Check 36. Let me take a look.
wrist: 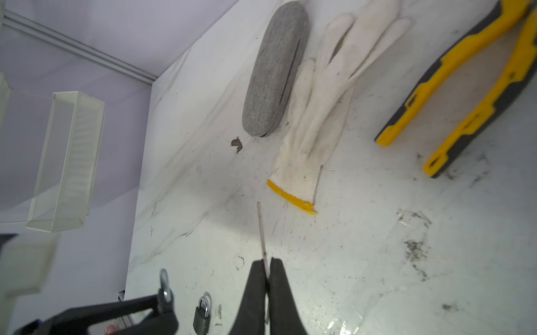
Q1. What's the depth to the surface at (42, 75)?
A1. 53.2 centimeters

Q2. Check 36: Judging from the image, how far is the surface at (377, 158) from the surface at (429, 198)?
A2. 4.7 centimeters

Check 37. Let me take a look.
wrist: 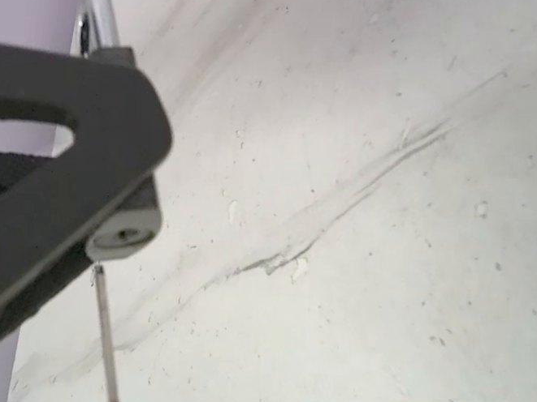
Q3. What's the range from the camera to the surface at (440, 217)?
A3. 19.5 centimeters

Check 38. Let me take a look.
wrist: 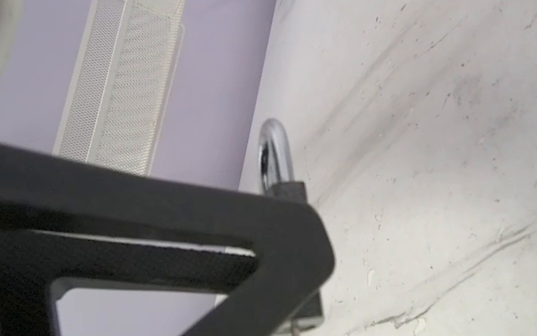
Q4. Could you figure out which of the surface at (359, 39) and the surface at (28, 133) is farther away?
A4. the surface at (28, 133)

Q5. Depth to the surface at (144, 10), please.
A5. 47.4 centimeters

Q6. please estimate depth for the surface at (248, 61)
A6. 67.6 centimeters

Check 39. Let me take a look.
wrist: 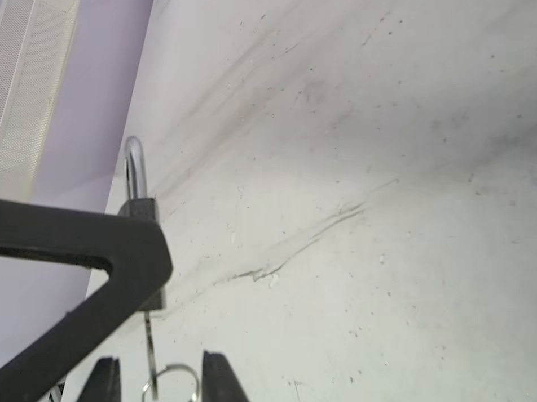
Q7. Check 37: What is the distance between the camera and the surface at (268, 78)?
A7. 27.6 centimeters

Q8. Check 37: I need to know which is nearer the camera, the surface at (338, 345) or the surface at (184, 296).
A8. the surface at (338, 345)

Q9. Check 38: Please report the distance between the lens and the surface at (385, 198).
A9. 27.6 centimeters

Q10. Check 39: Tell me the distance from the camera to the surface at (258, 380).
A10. 26.6 centimeters

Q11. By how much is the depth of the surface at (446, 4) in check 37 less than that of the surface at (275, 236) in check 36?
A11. 3.3 centimeters

